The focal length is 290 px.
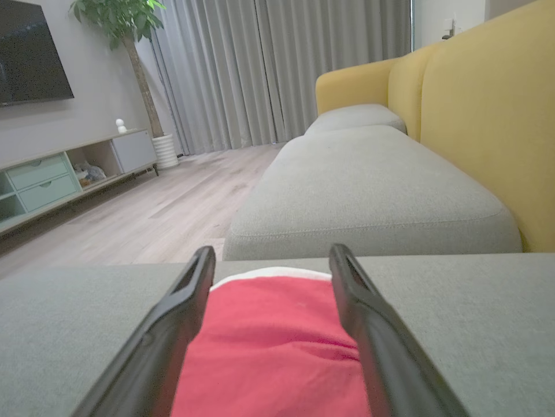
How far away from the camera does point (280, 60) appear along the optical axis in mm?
3377

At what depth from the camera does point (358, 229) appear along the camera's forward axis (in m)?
0.523

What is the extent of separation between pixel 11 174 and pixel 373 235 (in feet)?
7.237

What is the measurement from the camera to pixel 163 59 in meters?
3.645

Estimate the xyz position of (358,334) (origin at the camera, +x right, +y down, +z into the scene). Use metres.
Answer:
(0.022, 0.034, 0.076)

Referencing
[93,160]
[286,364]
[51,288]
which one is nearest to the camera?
[286,364]

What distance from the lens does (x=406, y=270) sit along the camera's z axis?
32.4cm

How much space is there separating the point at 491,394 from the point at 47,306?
48.9 cm

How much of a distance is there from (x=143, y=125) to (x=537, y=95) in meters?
3.574

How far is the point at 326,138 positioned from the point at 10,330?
1.126 m

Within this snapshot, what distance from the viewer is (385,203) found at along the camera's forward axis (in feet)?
1.811

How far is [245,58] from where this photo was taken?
3450 mm

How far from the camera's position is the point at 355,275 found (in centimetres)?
9.2

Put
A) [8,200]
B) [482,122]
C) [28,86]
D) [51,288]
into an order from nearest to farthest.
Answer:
1. [51,288]
2. [482,122]
3. [8,200]
4. [28,86]

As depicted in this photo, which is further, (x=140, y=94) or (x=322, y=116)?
(x=140, y=94)

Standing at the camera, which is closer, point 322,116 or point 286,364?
point 286,364

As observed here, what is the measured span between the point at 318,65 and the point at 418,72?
216.3 centimetres

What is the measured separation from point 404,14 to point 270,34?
1.382 metres

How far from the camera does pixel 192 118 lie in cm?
383.8

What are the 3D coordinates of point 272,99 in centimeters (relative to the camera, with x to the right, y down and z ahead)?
(-6.3, -130.2, 354.7)

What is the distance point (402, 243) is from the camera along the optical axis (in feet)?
1.652

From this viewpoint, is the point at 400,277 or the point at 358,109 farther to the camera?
the point at 358,109

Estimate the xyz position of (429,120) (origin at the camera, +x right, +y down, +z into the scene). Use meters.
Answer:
(0.625, -0.358, 1.211)
